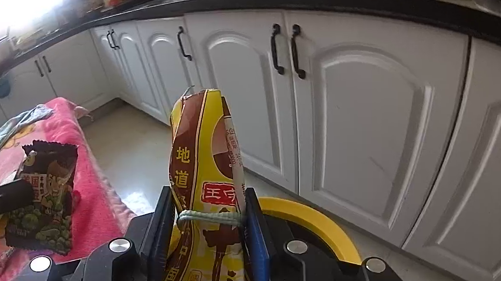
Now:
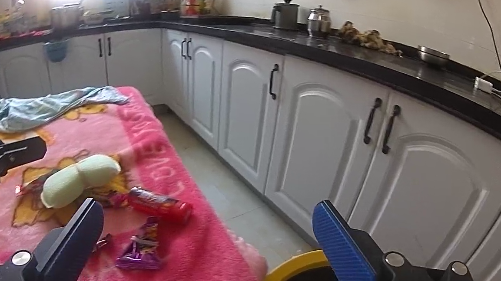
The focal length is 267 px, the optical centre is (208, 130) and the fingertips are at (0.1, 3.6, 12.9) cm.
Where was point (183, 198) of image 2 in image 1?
[77, 187]
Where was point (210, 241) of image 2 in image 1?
[92, 220]
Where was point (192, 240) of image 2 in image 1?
[76, 223]
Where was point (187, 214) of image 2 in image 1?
[75, 201]
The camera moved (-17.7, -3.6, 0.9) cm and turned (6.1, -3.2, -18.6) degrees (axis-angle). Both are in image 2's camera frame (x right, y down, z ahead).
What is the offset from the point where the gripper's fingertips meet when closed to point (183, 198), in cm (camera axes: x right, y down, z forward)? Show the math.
In image 1: (77, 187)
Lens distortion: too large to triangulate
Depth ≈ 38.6 cm
Right of the camera ≈ -3.7 cm
Down from the camera ≈ 10.1 cm
Offset = (right, down, depth) − fingertips = (-3.7, 10.1, 38.6) − (0.1, 3.6, 12.9) = (-3.8, 6.5, 25.7) cm
Is that point where the fingertips would close? no
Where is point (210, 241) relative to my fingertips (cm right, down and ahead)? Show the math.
In image 1: (92, 220)
Lens distortion: too large to triangulate
Depth ≈ 31.1 cm
Right of the camera ≈ 0.4 cm
Down from the camera ≈ 13.8 cm
Offset = (right, down, depth) − fingertips = (0.4, 13.8, 31.1) − (0.1, 3.6, 12.9) = (0.3, 10.2, 18.2) cm
Is that point where the fingertips would close? no
